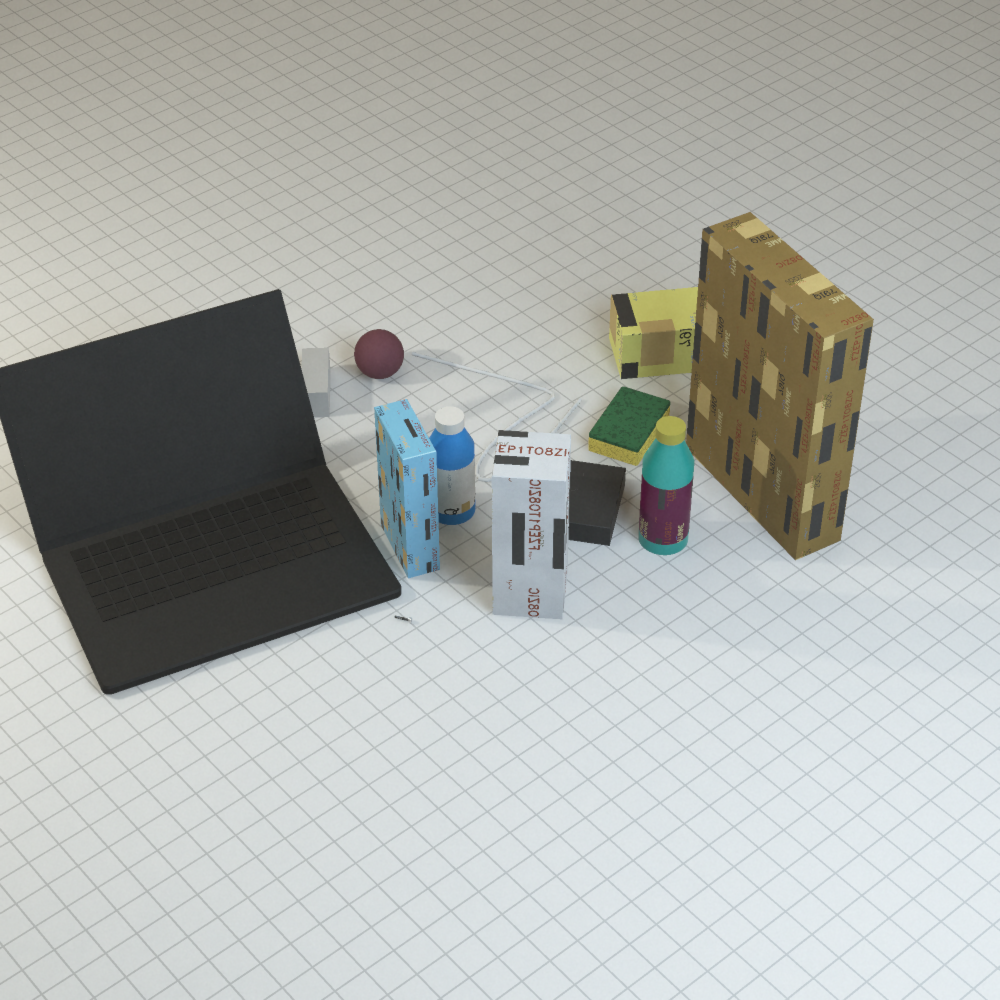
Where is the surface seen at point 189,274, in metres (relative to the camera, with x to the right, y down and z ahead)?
(-0.376, -0.273, 2.554)

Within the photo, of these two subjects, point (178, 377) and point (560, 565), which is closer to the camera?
point (560, 565)

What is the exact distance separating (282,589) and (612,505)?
1.170 feet

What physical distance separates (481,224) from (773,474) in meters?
0.638

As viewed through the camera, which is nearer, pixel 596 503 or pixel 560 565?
pixel 560 565

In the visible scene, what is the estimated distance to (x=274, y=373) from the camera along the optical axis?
2.249 meters

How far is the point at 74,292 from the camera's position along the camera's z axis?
252.8 centimetres

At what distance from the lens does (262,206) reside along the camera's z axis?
8.720 ft

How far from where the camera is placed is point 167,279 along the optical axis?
8.356 ft

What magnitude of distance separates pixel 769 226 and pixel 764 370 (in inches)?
22.09

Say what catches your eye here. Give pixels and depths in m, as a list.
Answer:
- block (317, 379): 2.351 m
- bottle (666, 490): 2.134 m

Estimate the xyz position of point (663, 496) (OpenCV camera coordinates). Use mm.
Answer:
(166, -4, 2140)

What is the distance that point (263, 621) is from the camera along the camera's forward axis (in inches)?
83.14

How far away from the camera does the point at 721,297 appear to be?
6.997ft

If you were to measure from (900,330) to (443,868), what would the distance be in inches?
36.84

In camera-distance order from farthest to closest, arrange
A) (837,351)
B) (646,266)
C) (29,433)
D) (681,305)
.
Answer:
(646,266)
(681,305)
(29,433)
(837,351)

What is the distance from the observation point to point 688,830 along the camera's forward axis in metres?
1.933

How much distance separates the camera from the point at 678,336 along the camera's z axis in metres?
2.374
